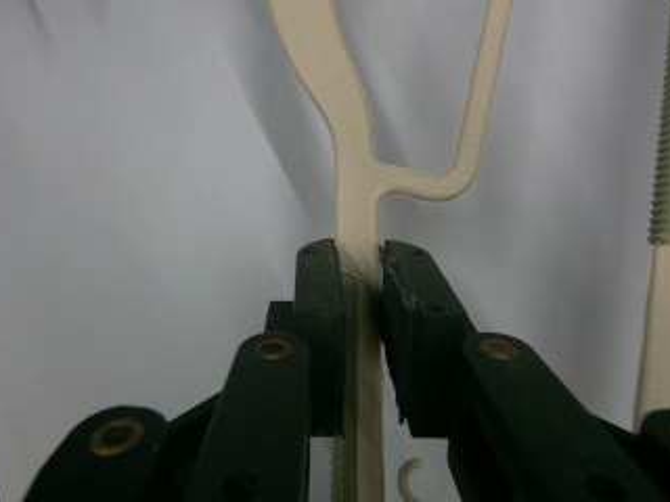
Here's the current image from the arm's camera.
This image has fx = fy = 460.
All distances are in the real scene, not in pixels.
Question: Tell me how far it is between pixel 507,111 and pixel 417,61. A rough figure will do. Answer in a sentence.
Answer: Taking depth into account, pixel 507,111 and pixel 417,61 are 3 cm apart.

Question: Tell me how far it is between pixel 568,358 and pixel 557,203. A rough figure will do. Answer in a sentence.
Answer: Taking depth into account, pixel 568,358 and pixel 557,203 are 5 cm apart.

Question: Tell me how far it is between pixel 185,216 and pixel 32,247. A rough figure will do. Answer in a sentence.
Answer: Taking depth into account, pixel 185,216 and pixel 32,247 are 5 cm apart.

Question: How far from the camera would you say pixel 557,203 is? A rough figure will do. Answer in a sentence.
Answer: By my estimate, pixel 557,203 is 14 cm from the camera.

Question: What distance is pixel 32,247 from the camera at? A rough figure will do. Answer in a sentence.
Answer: From the viewpoint of this photo, pixel 32,247 is 14 cm away.

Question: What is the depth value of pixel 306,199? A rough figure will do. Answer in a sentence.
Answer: The camera is separated from pixel 306,199 by 14 cm.

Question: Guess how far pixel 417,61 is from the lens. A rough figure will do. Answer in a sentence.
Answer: From where the picture was taken, pixel 417,61 is about 15 cm away.

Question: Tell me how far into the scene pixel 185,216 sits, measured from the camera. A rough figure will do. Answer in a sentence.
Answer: Pixel 185,216 appears at a camera distance of 14 cm.

